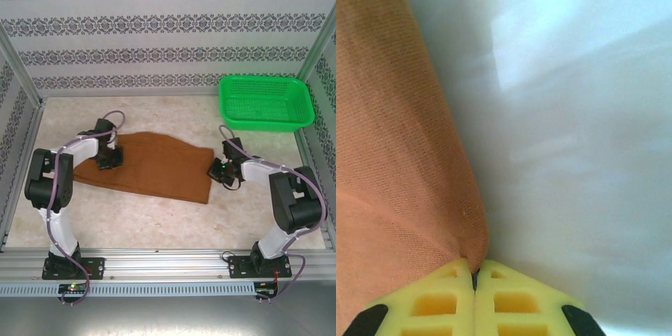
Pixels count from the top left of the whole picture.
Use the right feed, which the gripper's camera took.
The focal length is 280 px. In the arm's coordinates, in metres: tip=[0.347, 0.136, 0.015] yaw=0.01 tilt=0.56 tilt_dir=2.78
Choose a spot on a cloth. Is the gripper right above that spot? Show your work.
Cloth: at (342, 140)
Going straight down, the gripper lands at: (487, 263)
Gap right in the image ≈ -0.050 m
Gap up in the image ≈ 0.043 m
Image right, in the arm's axes = (cos(yaw), sin(yaw)) = (cos(0.01), sin(0.01)) = (1.000, 0.010)
Image up, in the arm's axes = (-sin(yaw), cos(yaw)) = (-0.010, 1.000)
Move = gap right · image right + gap up · image up = -0.050 · (1.000, 0.010) + 0.043 · (-0.010, 1.000) = (-0.050, 0.042) m
New position = tip + move = (0.347, 0.136) + (-0.050, 0.042) = (0.297, 0.178) m
Distance to move = √((-0.050)² + 0.042²) = 0.065 m
Lined up (within 0.02 m)? 0.065 ≥ 0.02, so no
